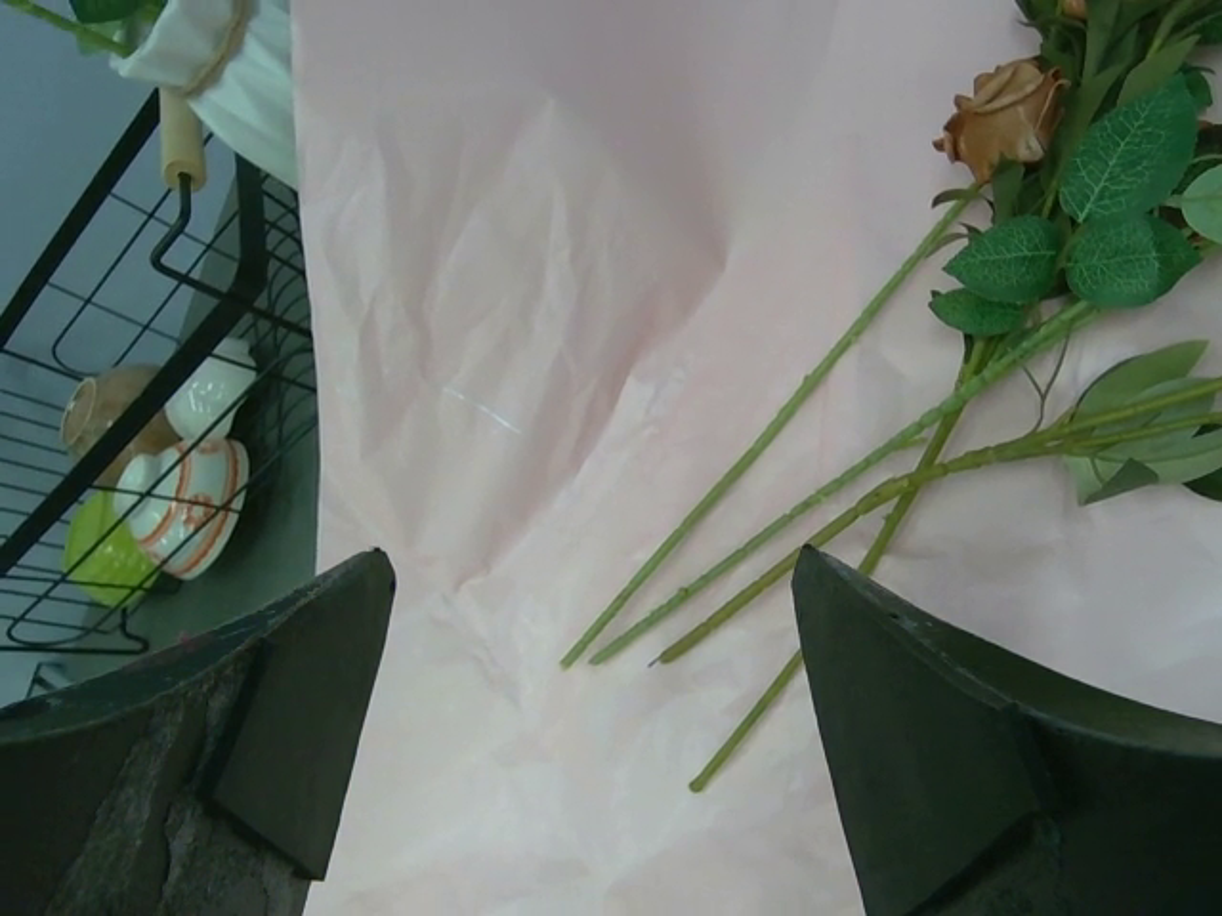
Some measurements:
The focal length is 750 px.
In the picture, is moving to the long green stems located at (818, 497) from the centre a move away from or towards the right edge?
towards
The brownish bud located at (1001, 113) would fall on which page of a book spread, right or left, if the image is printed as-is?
right
